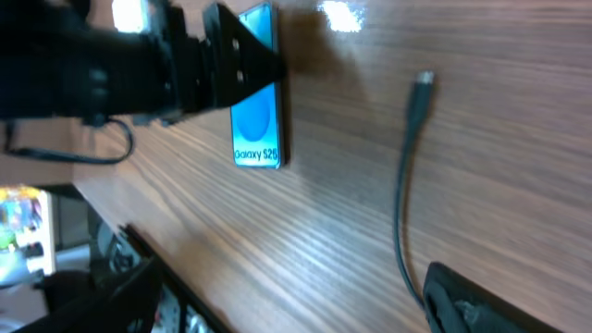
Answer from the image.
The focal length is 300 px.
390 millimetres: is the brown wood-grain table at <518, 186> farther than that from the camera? No.
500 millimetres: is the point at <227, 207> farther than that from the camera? No.
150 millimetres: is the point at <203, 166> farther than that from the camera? Yes.
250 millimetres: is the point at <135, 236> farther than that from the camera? Yes.
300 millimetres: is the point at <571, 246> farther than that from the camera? No.
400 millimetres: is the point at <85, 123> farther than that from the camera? No.
